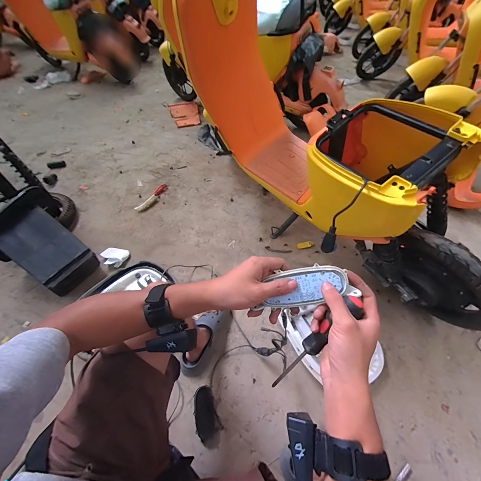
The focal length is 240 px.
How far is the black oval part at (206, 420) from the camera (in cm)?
69.1
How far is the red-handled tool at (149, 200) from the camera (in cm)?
123.0
